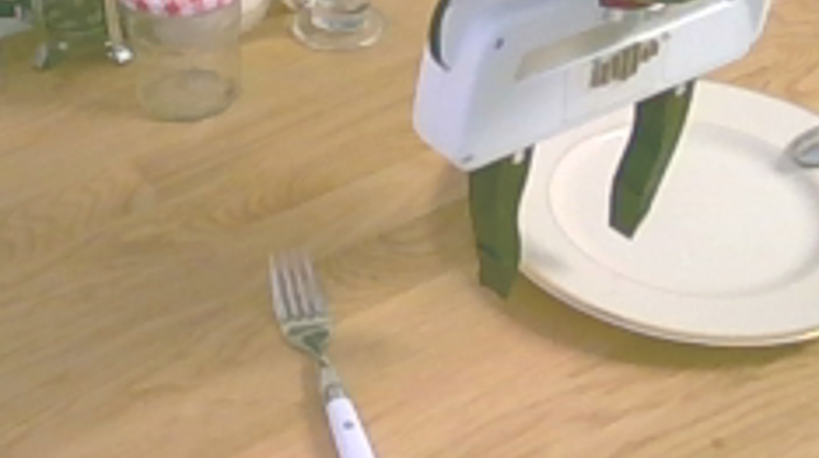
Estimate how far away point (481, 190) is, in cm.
66.0
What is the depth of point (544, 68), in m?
0.601
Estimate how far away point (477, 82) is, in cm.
58.0
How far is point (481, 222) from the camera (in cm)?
67.6
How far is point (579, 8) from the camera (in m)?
0.592
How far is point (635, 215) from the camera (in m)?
0.720
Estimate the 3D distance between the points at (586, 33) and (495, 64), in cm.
5.5
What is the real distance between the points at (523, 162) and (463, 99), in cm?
7.1
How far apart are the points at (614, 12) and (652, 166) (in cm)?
12.9
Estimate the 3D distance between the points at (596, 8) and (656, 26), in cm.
4.9
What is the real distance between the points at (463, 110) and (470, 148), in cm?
2.2
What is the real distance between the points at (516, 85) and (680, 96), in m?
0.129
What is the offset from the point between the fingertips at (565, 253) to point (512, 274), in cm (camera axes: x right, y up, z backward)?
-3.3, -0.9, 3.5
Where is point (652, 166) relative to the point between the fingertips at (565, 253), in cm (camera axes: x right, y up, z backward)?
4.2, 4.5, 1.5
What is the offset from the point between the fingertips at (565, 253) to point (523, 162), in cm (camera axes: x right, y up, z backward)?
-3.4, 4.6, 7.7
